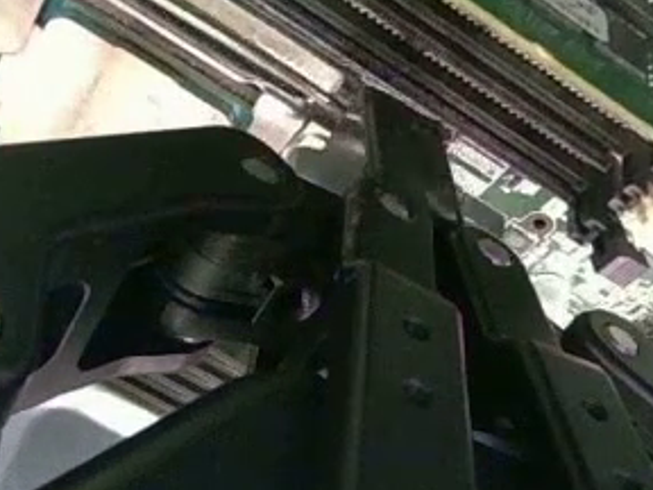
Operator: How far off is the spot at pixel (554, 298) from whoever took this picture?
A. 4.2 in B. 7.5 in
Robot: B
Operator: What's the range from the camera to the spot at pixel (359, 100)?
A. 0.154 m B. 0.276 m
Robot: A
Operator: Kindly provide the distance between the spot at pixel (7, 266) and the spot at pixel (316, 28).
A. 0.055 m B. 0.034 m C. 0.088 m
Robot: C
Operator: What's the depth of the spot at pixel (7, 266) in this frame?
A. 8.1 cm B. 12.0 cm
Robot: A
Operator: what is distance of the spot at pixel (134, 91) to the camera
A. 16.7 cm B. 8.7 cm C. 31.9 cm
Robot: A
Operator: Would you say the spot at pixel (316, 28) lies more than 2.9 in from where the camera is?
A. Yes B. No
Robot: A
